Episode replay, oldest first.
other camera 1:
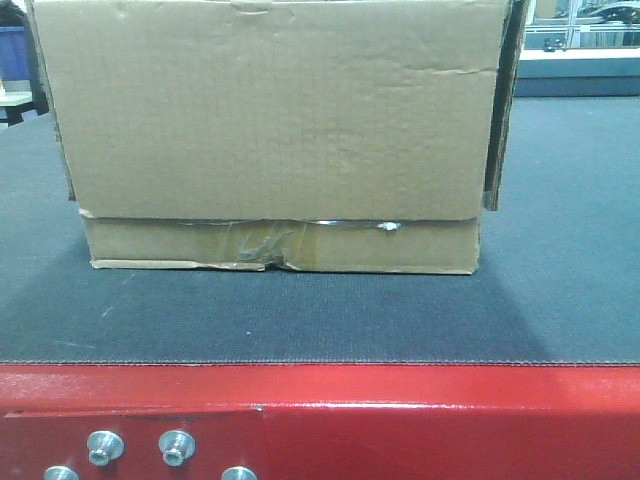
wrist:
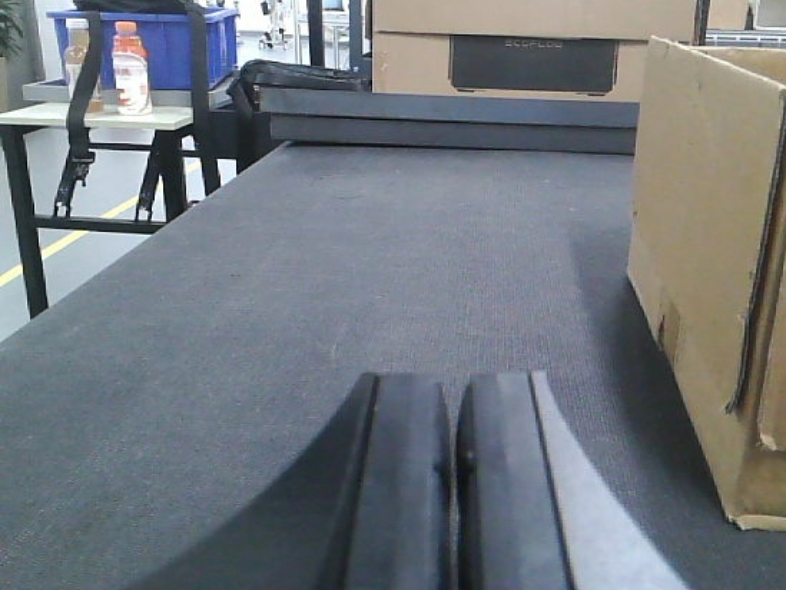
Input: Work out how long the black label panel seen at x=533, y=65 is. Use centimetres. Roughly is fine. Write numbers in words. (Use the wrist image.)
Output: twenty-three centimetres
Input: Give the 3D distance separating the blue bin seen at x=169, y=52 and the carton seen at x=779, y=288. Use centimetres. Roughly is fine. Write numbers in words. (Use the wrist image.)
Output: one hundred thirty-four centimetres
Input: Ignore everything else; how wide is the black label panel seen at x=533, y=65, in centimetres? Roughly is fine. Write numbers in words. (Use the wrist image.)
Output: seven centimetres
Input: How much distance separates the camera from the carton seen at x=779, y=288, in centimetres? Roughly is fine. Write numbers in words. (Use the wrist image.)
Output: twenty-eight centimetres
